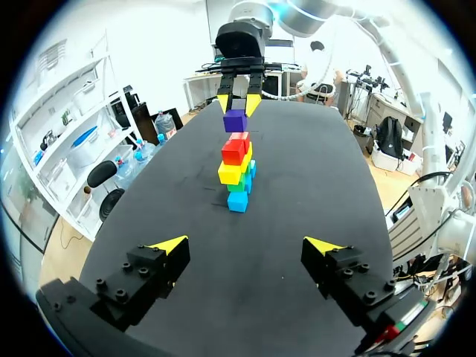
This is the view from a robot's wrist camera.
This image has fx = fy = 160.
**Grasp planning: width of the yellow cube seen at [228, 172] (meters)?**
0.035

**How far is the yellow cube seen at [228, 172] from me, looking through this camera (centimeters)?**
25.2

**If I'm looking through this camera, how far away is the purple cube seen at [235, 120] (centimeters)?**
22.8

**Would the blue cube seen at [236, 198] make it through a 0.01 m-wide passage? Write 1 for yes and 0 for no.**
0

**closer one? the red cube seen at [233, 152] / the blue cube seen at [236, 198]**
red cube

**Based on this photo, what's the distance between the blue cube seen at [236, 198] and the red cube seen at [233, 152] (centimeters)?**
8.8

